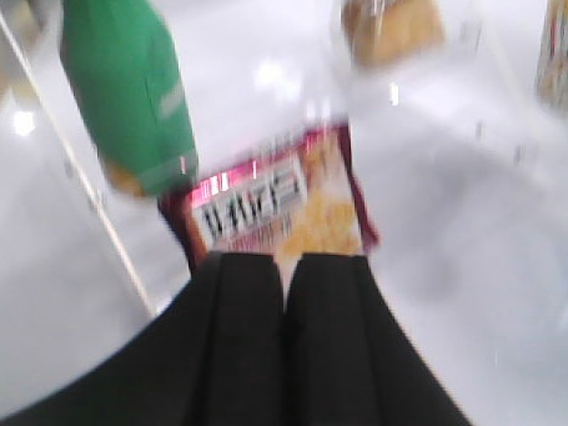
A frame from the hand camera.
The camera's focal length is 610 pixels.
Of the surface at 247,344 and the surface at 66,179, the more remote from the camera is the surface at 66,179.
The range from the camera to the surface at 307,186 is 41.7 cm.
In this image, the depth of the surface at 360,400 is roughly 7.8 cm.
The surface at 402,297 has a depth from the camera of 47.1 cm.
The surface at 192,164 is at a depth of 41.1 cm.
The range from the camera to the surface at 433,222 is 51.9 cm.
